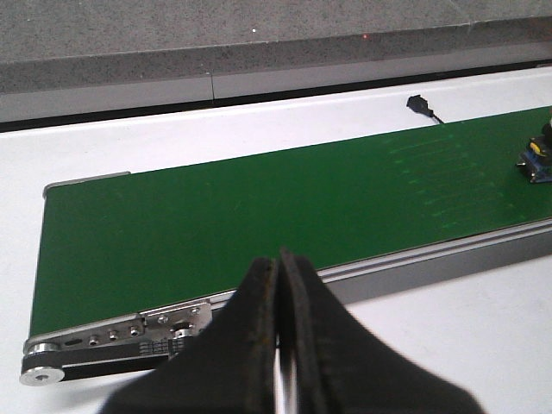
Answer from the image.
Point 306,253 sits 14.1 inches from the camera.
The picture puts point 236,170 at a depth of 16.6 inches.
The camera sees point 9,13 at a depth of 22.7 inches.
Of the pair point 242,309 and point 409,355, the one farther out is point 409,355.
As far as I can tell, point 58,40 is 20.8 inches from the camera.
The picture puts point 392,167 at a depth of 16.9 inches.
